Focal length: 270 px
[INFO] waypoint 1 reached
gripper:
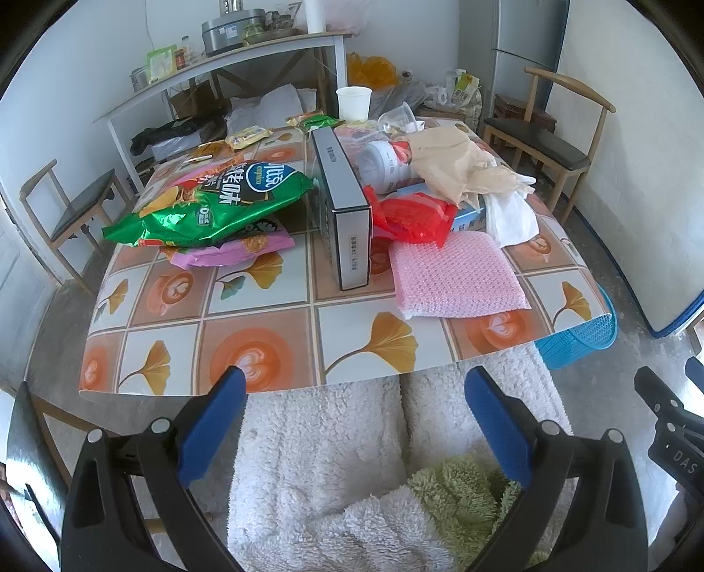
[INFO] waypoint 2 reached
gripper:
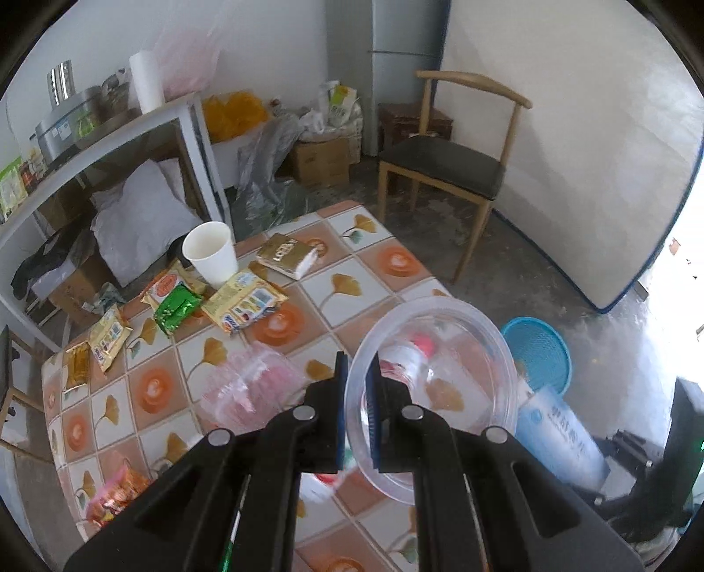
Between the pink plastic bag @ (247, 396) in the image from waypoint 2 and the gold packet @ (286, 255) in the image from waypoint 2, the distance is 20.5 cm.
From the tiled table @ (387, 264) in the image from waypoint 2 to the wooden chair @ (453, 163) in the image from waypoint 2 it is 61.0 cm.
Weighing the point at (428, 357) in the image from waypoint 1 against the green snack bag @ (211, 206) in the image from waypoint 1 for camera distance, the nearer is the point at (428, 357) in the image from waypoint 1.
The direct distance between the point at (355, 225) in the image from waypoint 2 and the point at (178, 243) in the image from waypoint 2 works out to 112.4 cm.
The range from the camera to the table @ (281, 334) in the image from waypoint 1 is 20.4 cm.
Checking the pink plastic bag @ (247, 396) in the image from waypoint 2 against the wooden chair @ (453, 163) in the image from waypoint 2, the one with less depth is the pink plastic bag.
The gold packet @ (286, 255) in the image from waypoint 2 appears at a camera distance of 37.7 cm.
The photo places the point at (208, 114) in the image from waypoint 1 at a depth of 105.9 cm.
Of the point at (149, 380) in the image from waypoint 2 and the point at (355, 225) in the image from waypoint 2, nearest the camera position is the point at (149, 380) in the image from waypoint 2.
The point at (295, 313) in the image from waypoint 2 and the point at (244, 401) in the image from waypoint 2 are 13.7 cm apart.
